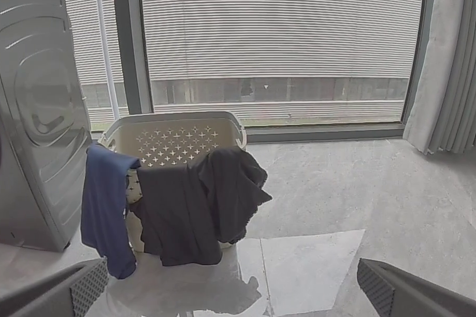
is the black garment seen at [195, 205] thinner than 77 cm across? yes
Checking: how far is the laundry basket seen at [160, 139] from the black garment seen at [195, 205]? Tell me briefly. About 30.1 cm, straight-line.
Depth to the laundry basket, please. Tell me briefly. Somewhere near 84.2 cm.
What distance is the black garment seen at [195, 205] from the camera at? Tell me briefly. Around 61.4 cm.
